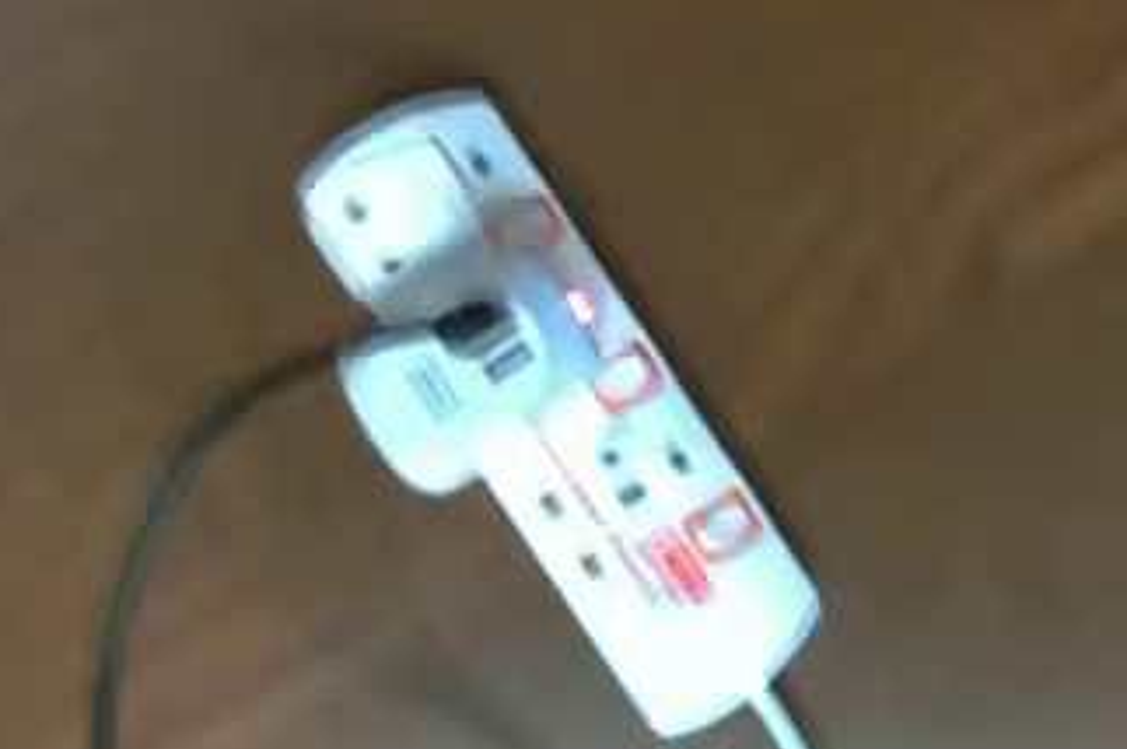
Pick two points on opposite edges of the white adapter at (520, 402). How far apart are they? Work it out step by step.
Real span: about 21.1 cm
Edge pixels: (344, 139), (728, 711)
Span in pixels = sqrt((728 - 344)^2 + (711 - 139)^2) = 689 px
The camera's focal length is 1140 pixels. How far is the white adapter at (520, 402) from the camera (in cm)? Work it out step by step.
Depth = focal length * real span / span in pixels = 1140 * 21.1 / 689 = 34.9 cm
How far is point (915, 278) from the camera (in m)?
0.360
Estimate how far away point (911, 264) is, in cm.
36.0
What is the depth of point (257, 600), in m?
0.386
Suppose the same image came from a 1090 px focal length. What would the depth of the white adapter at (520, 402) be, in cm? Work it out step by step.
Depth = focal length * real span / span in pixels = 1090 * 21.1 / 689 = 33.4 cm
